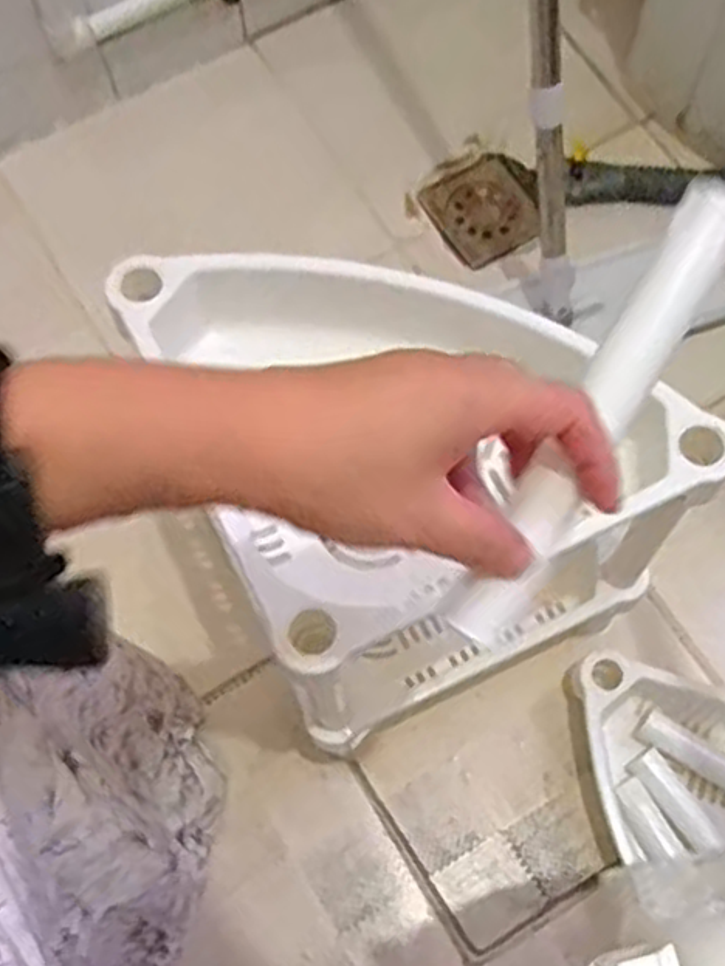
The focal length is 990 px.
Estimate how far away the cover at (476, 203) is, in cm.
100.8
